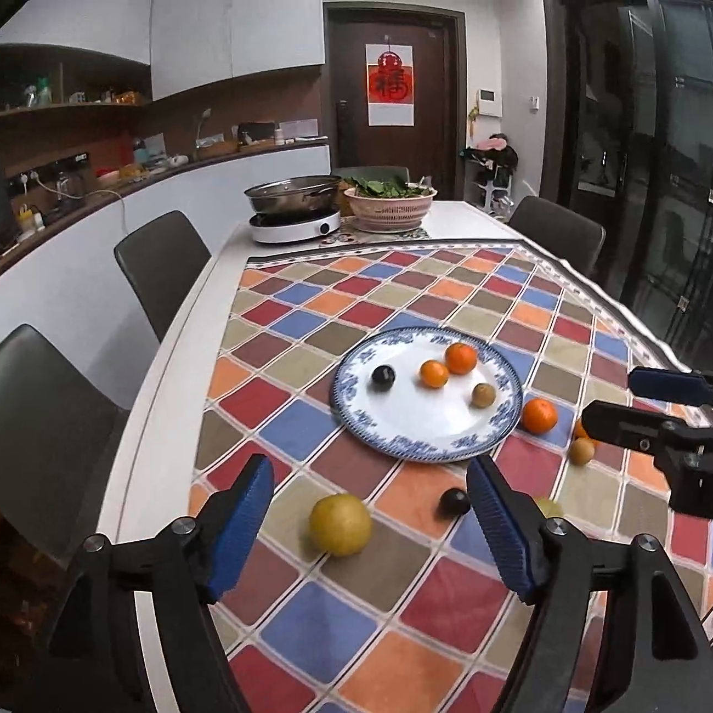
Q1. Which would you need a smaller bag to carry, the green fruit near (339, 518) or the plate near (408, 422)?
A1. the green fruit

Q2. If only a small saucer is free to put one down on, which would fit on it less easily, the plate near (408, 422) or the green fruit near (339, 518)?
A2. the plate

